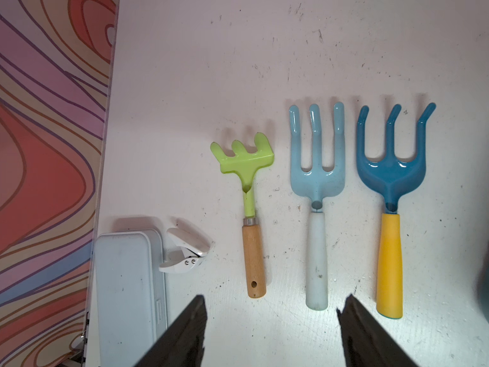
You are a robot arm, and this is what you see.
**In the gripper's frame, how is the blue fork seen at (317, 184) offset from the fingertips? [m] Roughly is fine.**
right: 0.05, down: 0.02, forward: 0.16

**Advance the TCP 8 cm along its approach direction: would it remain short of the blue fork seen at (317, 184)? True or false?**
true

